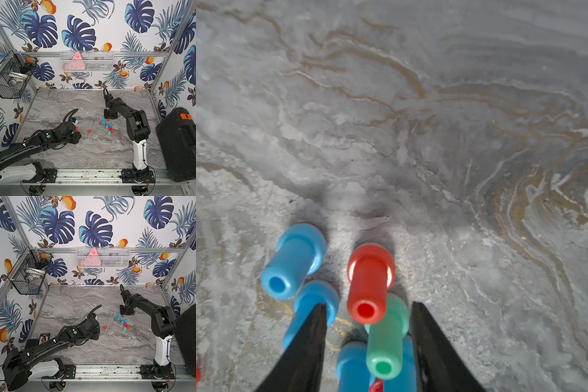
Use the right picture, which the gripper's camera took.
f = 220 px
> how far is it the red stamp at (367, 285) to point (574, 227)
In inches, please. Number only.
4.3
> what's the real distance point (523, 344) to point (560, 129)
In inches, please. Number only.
4.7
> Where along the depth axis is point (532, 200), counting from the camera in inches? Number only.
4.7
